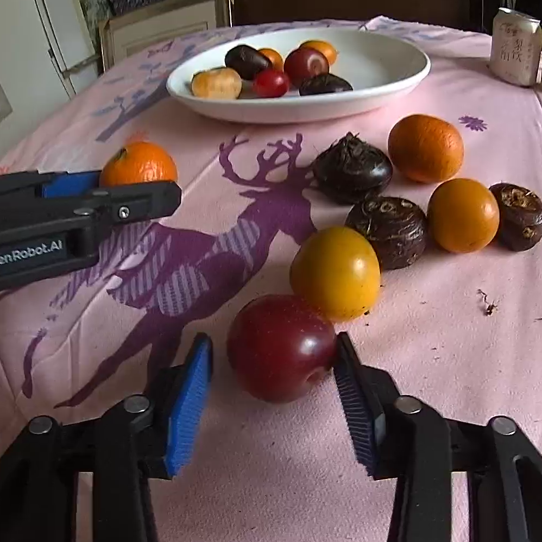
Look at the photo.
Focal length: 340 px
Operator: If the picture were mirrored horizontally, on which side of the red plum would the mandarin located at x=139, y=164 show up, right or left?
A: right B: left
Robot: A
Operator: Considering only the red plum and the mandarin located at x=139, y=164, is the mandarin located at x=139, y=164 in the foreground or the background?
A: the background B: the foreground
Robot: A
Operator: Is the mandarin located at x=139, y=164 closer to the image's left edge than to its right edge?
A: no B: yes
Robot: B
